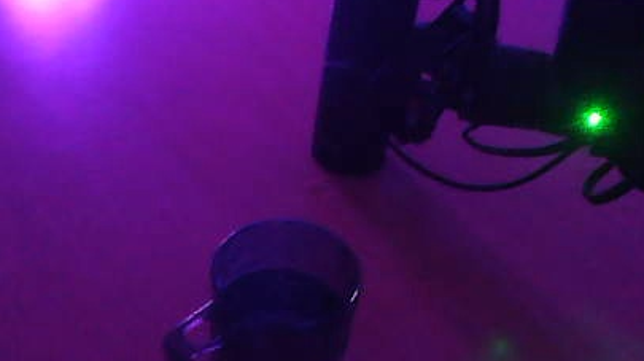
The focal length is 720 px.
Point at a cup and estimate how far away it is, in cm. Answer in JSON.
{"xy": [285, 277], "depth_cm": 40.2}
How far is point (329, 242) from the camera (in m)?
0.394
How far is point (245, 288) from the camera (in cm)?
39.6
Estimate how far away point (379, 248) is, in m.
0.543
